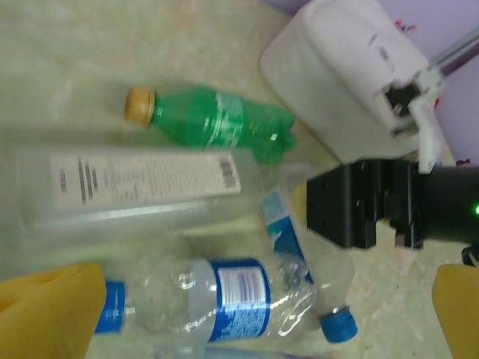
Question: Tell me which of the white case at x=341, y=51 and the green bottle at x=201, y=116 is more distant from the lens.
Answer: white case

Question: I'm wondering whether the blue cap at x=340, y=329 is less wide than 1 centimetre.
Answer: No

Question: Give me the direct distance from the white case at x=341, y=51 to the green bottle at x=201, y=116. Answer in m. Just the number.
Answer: 0.206

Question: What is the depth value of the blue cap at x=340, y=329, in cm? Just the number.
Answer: 28.2

